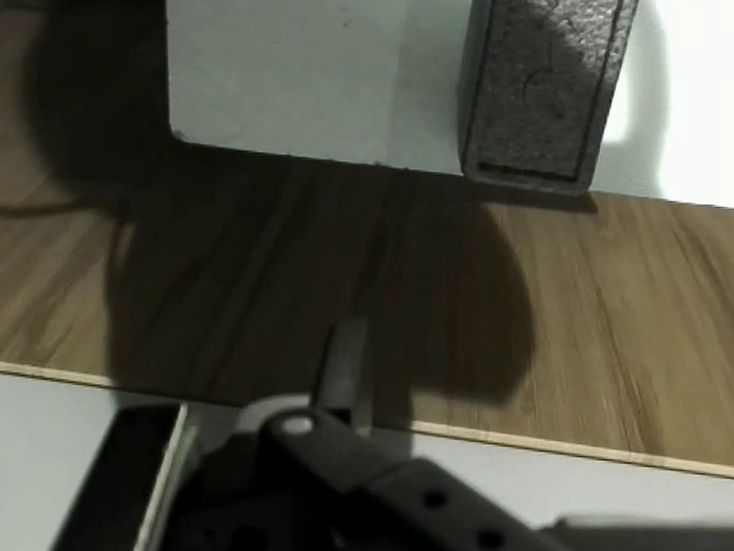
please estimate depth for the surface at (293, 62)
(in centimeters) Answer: 31.5 centimeters
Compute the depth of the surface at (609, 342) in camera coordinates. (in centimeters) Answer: 53.4 centimeters
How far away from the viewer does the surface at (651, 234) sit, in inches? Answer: 27.2 inches
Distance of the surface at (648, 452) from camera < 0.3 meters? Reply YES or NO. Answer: NO
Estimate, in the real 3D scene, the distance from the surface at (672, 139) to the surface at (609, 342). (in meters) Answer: 0.257 meters
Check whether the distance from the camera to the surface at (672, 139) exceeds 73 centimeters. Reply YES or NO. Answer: NO
